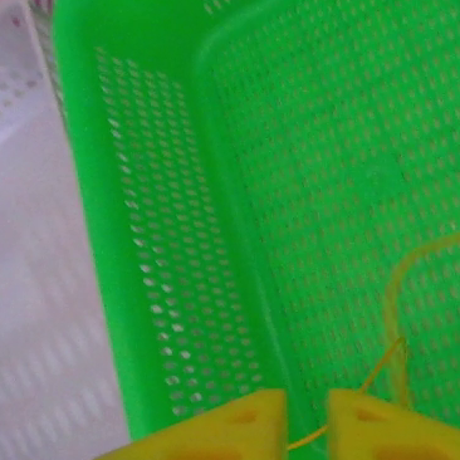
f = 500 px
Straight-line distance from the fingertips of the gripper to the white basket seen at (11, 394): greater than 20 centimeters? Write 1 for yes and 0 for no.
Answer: 1
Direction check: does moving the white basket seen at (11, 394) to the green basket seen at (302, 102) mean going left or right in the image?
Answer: Right
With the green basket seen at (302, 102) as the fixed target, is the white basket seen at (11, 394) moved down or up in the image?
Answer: Up
